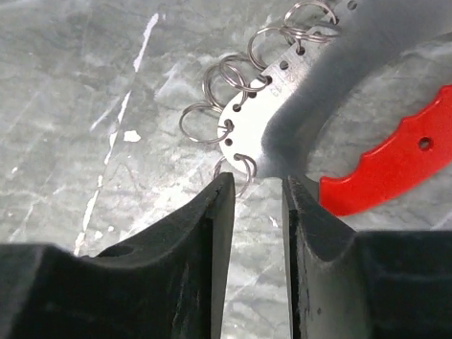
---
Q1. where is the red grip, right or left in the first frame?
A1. Right

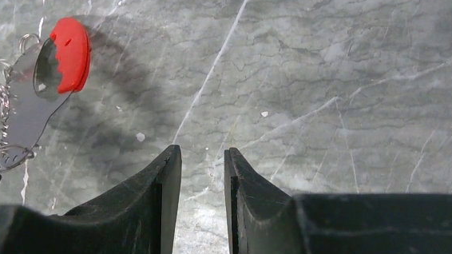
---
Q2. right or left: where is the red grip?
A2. Left

